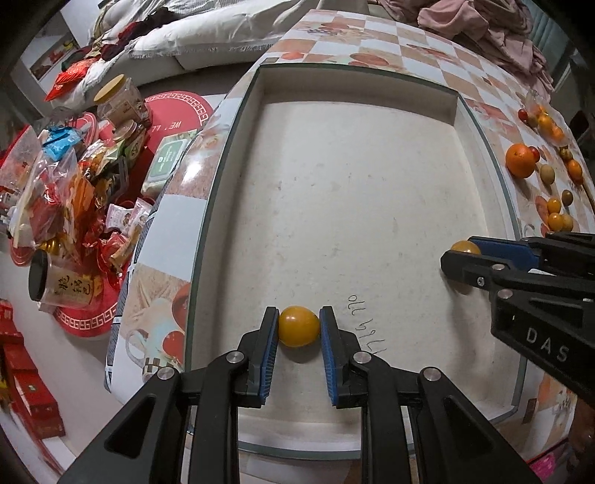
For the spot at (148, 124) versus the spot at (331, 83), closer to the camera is the spot at (331, 83).
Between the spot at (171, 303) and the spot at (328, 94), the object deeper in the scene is the spot at (328, 94).
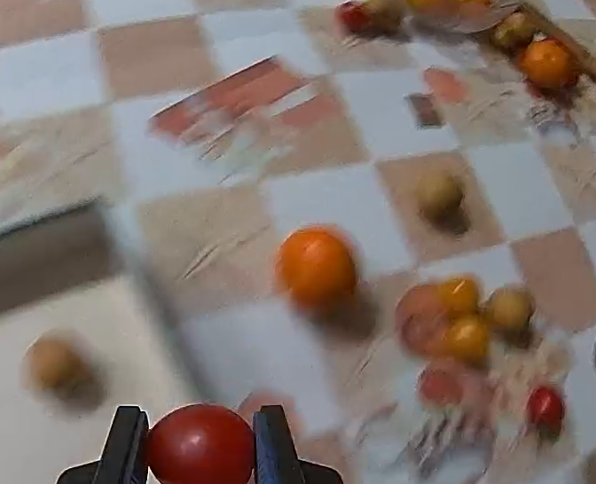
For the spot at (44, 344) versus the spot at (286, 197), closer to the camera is the spot at (44, 344).
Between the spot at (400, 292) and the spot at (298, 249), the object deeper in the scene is the spot at (400, 292).
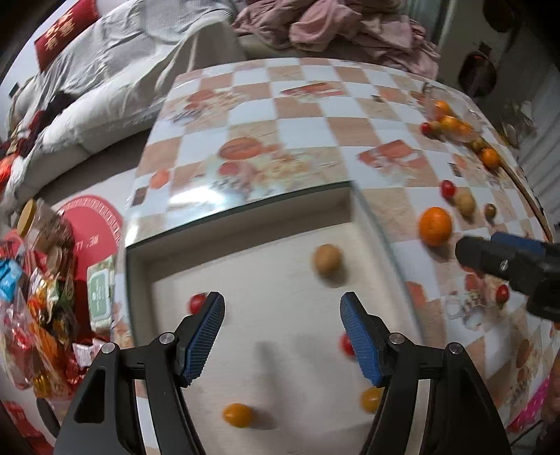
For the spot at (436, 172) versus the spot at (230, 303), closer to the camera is the spot at (230, 303).
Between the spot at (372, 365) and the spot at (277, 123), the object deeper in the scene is the spot at (277, 123).
